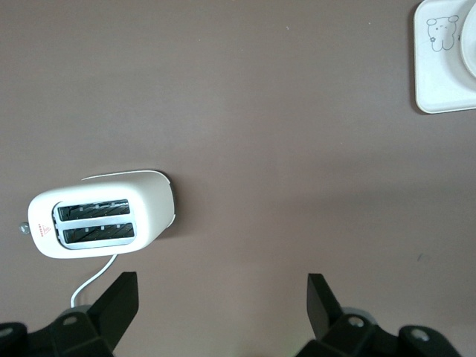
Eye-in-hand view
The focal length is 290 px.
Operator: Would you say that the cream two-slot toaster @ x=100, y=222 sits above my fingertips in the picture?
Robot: Yes.
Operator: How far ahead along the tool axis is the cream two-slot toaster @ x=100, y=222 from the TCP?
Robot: 34.2 cm along the approach axis.
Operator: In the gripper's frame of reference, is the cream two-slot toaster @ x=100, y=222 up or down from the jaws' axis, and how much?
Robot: You'd move 4.1 cm down.
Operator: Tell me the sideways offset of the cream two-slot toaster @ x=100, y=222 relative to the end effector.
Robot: I'd say 23.8 cm left.
